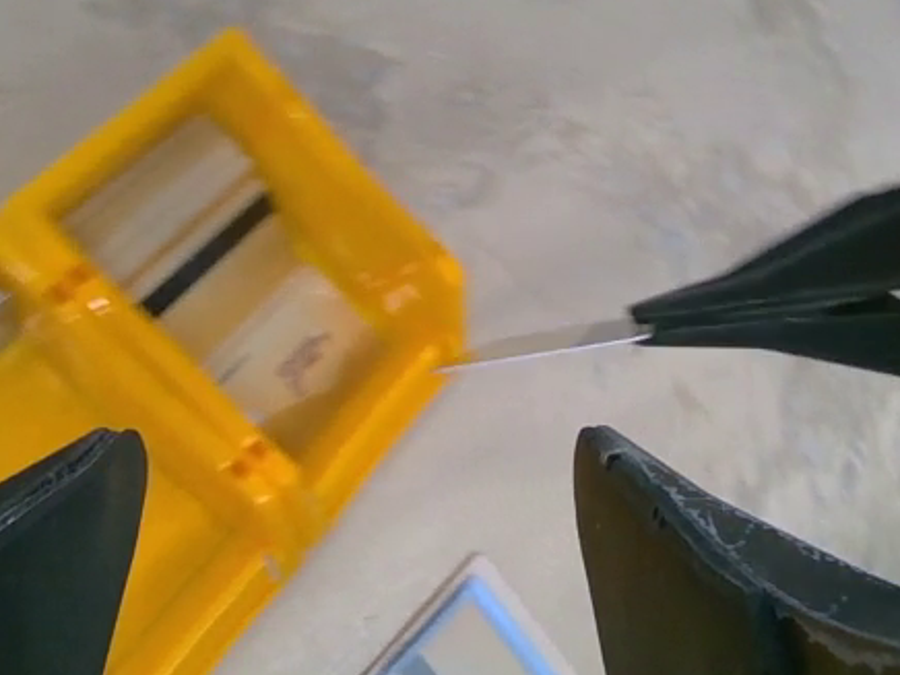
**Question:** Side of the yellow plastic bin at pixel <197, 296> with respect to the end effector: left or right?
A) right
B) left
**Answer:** B

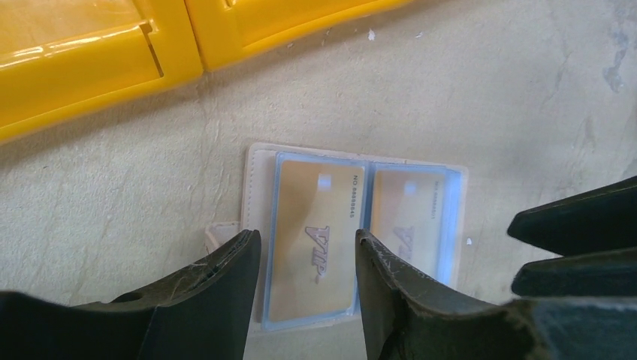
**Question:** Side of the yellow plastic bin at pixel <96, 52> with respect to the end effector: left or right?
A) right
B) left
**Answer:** B

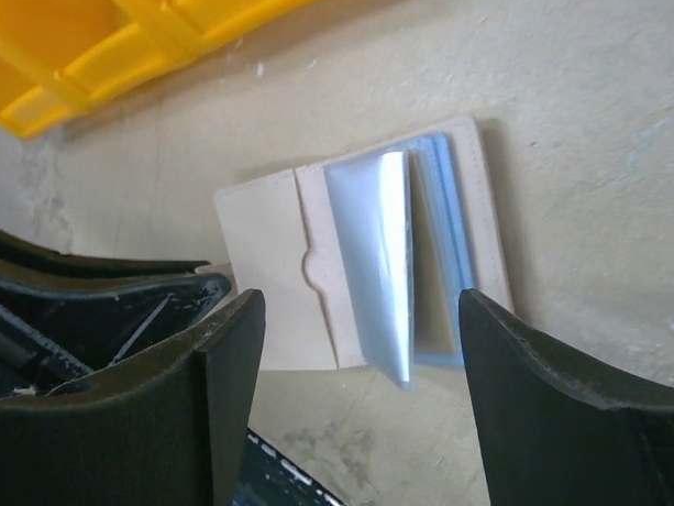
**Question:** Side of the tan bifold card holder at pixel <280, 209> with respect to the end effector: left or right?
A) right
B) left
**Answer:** B

